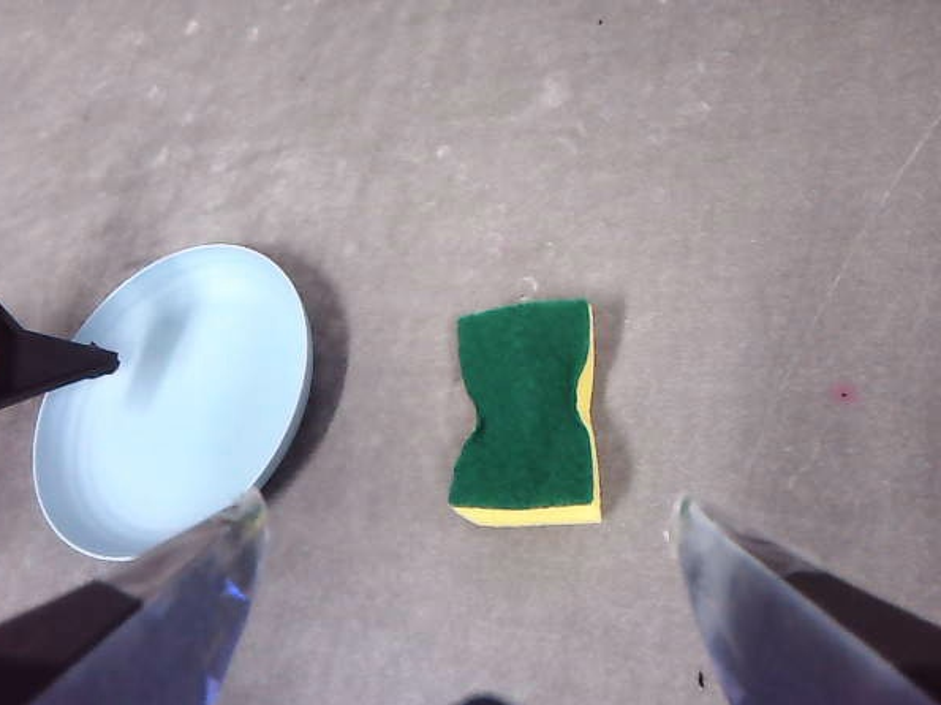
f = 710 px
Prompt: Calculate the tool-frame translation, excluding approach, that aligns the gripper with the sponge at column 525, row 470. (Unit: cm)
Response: To center the sponge at column 525, row 470 on the tool axis, the gripper moves 2.3 cm right and 7.8 cm down.

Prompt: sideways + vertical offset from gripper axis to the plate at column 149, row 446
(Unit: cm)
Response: Aligning the claw with the plate at column 149, row 446 in gripper coordinates takes 20.2 cm left and 12.9 cm down.

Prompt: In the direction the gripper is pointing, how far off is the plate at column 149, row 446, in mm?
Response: Something like 296 mm.

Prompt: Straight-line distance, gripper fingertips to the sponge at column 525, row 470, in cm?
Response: approx 18.9 cm

